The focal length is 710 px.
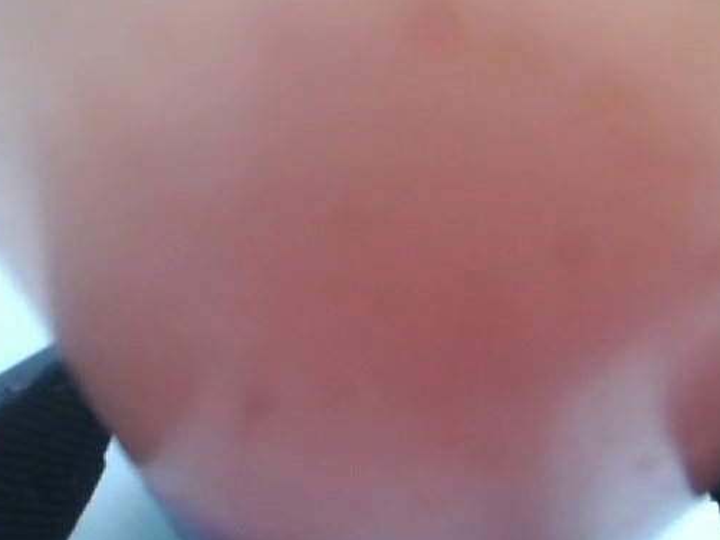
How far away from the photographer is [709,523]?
131mm

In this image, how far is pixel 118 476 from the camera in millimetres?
136

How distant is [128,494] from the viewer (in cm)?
13.5

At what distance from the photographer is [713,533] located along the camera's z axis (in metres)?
0.131
